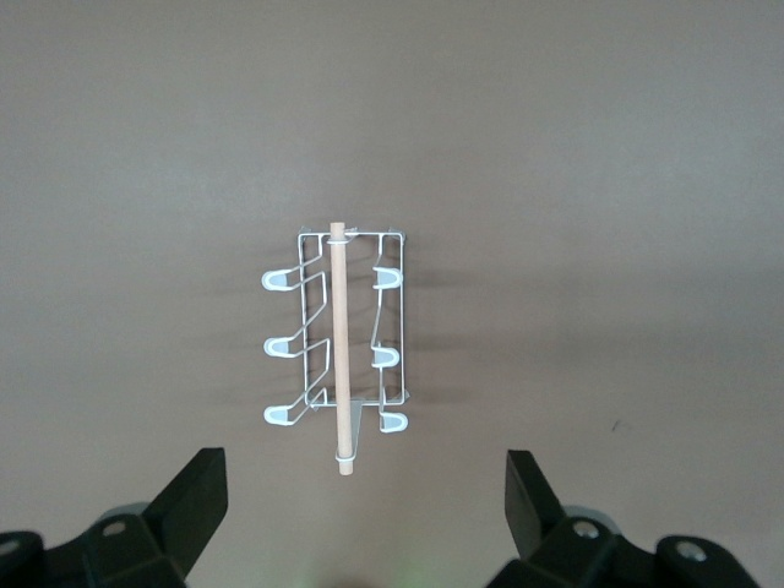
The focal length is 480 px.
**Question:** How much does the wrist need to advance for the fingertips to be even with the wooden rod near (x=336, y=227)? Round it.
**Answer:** Around 28 centimetres to go.

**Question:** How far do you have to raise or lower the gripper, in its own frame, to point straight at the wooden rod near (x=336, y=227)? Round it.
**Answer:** Go 10 centimetres up.

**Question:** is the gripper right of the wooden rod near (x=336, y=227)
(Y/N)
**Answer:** Y

